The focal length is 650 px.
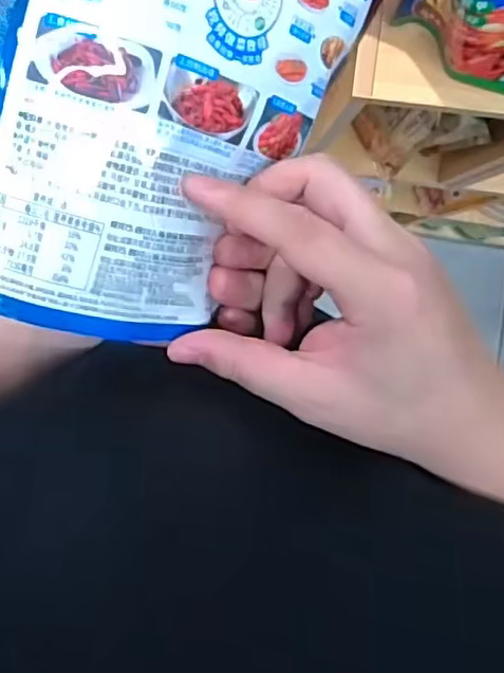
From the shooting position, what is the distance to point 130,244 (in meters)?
0.24

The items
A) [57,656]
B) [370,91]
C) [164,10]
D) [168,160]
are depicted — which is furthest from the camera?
[370,91]

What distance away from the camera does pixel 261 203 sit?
0.24 meters

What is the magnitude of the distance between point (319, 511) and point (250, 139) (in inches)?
8.54

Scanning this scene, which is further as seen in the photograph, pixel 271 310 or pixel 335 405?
pixel 271 310

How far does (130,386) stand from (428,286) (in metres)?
0.18

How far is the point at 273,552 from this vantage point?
0.40 m

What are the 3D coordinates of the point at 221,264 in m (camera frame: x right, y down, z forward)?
(-0.014, -0.032, 0.286)

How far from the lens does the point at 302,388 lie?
0.897ft

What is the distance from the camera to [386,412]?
27.3 centimetres

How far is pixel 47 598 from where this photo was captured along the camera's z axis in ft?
1.20

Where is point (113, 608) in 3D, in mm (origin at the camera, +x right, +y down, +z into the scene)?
(-78, 144, 383)

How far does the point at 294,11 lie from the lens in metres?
0.25

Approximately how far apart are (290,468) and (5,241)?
0.22 m

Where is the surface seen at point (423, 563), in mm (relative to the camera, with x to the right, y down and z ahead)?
(81, 107, 371)

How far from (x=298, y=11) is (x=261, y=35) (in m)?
0.02

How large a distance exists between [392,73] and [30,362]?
37.5cm

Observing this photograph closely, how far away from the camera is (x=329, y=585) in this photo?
15.24 inches

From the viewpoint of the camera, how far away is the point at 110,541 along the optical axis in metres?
0.38

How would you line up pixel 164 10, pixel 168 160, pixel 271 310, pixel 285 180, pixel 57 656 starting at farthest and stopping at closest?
1. pixel 57 656
2. pixel 271 310
3. pixel 285 180
4. pixel 168 160
5. pixel 164 10

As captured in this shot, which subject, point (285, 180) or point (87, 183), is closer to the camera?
point (87, 183)

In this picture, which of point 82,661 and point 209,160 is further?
point 82,661
